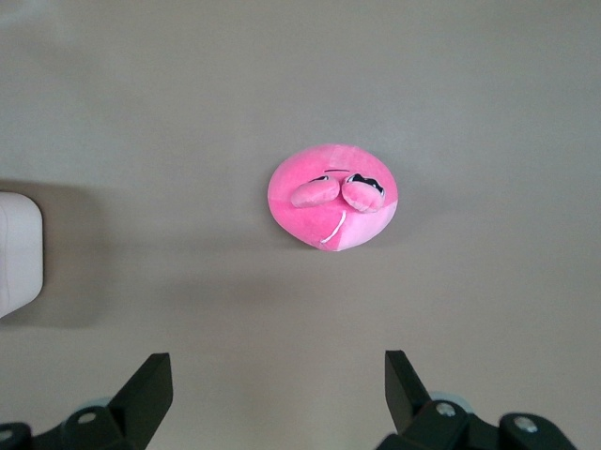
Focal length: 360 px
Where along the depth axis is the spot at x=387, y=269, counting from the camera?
Around 630 millimetres
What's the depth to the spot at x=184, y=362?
Around 660 millimetres
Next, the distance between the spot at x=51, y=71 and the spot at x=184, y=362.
Around 550 millimetres
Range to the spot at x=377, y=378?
Around 655 millimetres
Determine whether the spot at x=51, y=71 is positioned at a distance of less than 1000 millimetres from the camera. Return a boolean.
True
